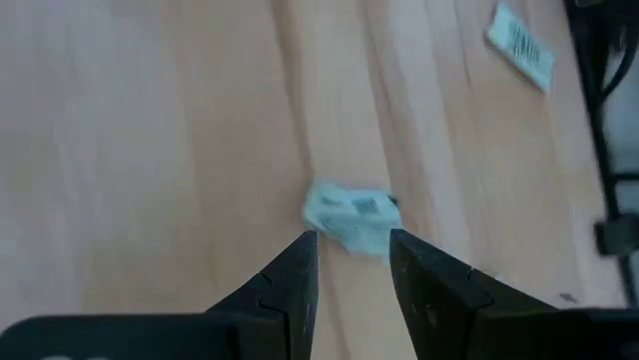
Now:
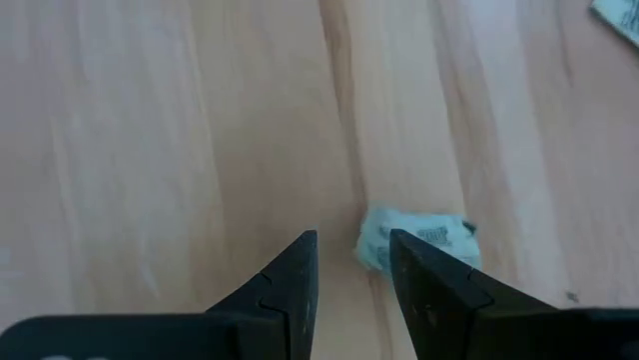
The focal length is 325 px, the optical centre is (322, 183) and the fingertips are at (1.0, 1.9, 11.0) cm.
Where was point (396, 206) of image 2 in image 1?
[335, 181]
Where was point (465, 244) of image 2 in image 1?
[389, 212]
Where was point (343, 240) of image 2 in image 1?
[293, 207]
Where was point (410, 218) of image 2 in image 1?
[346, 191]
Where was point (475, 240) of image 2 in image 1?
[397, 209]
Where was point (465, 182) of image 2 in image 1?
[390, 164]
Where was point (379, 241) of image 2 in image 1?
[322, 208]
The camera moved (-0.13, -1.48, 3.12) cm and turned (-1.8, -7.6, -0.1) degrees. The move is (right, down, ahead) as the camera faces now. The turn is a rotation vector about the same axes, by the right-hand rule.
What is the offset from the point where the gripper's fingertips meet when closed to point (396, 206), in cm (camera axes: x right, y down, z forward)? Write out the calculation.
In image 1: (335, 181)
Lens distortion: small
With the camera's turn undone = (335, 181) rotated by (1.8, 7.6, 0.1) degrees = (379, 171)
Disparity in y = 171 - 206 = -35 px
Pixels from centre = 171 - 183 = -12 px
Depth = (focal length · move down - pixels from centre · move ahead) / disparity = (325 · (-1.48) - (-12) · 3.12) / (-35) = (-481 - (-37.44)) / (-35) = -443.56 / (-35) = 12.7 cm
Right of the camera = (x - centre x) · depth / focal length = (396 - 322) · 12.7 / 325 = 2.9 cm
Down from the camera = (y - centre y) · depth / focal length = (206 - 183) · 12.7 / 325 = 0.9 cm
Offset = (right, down, depth) - fingertips = (2.9, 0.9, 12.7) - (1.0, 1.9, 11.0) = (1.9, -1.0, 1.7) cm
Would closing now pinch that exact spot? no
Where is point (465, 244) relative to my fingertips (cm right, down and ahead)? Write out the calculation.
In image 1: (389, 212)
Lens distortion: small
With the camera's turn undone = (389, 212) rotated by (1.8, 7.6, 0.1) degrees = (435, 203)
Disparity in y = 203 - 244 = -41 px
Pixels from centre = 203 - 183 = 20 px
Depth = (focal length · move down - pixels from centre · move ahead) / disparity = (325 · (-1.48) - 20 · 3.12) / (-41) = (-481 - 62.4) / (-41) = -543.4 / (-41) = 13.3 cm
Right of the camera = (x - centre x) · depth / focal length = (465 - 322) · 13.3 / 325 = 5.9 cm
Down from the camera = (y - centre y) · depth / focal length = (244 - 183) · 13.3 / 325 = 2.5 cm
Offset = (right, down, depth) - fingertips = (5.9, 2.5, 13.3) - (1.0, 1.9, 11.0) = (4.9, 0.6, 2.3) cm
Would closing now pinch that exact spot? no
